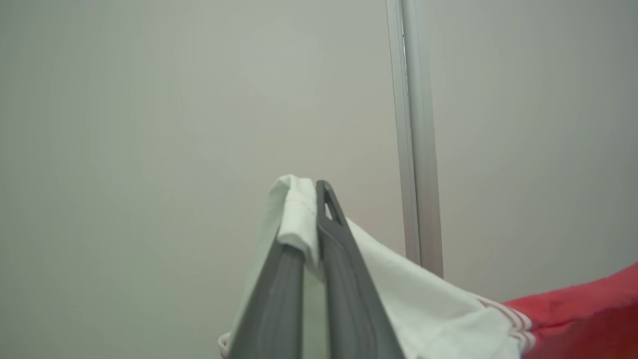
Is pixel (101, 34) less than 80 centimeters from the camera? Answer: yes
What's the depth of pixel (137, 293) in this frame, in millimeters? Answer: 347 millimeters
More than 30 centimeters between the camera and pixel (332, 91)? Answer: yes
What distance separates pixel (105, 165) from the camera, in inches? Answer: 13.7 inches
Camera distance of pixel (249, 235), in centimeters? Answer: 37.5 centimeters
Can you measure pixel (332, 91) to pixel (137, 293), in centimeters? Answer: 43.0 centimeters
